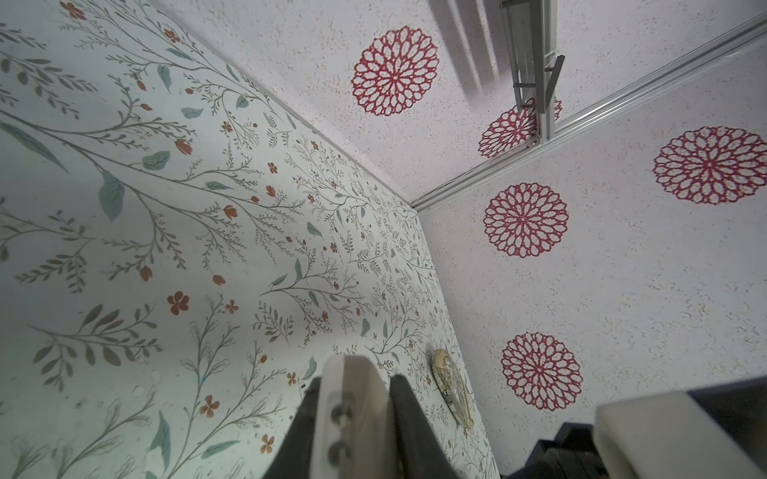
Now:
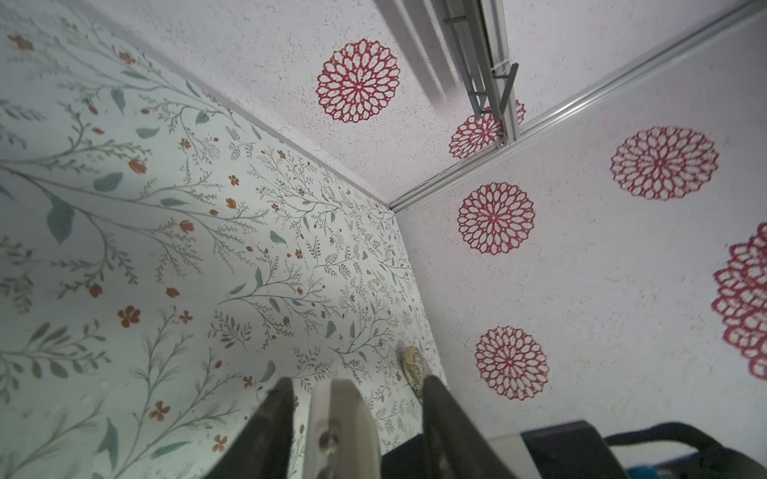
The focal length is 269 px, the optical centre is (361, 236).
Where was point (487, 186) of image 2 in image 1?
[516, 186]
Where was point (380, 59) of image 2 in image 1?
[420, 48]
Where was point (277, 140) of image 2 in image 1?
[310, 131]
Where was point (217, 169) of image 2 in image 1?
[257, 155]
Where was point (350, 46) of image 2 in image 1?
[391, 33]
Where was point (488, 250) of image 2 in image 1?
[516, 253]
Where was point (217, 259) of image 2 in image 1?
[260, 247]
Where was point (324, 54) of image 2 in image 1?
[364, 41]
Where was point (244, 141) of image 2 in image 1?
[281, 128]
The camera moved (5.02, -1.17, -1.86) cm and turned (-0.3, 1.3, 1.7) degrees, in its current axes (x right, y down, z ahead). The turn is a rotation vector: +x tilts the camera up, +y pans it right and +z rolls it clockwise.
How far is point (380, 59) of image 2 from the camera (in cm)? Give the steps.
Match in image 1: (420, 48)
Lens distortion: small, but non-square pixels can throw off triangulation
Estimated depth ≈ 50.4 cm
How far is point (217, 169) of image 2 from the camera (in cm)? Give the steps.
Match in image 1: (257, 155)
Lens distortion: small
Corrected for the turn = (257, 155) rotated by (0.3, -1.3, -1.7) degrees = (247, 156)
Disparity in x = 247 - 217 = 30 px
Pixels from centre = 247 - 361 = -114 px
Depth = (focal length × move right - pixels from centre × move ahead) / disparity = (269 × 5.02 - (-114) × (-1.86)) / 30 = (1350.38 - 212.04) / 30 = 1138.34 / 30 = 37.9 cm
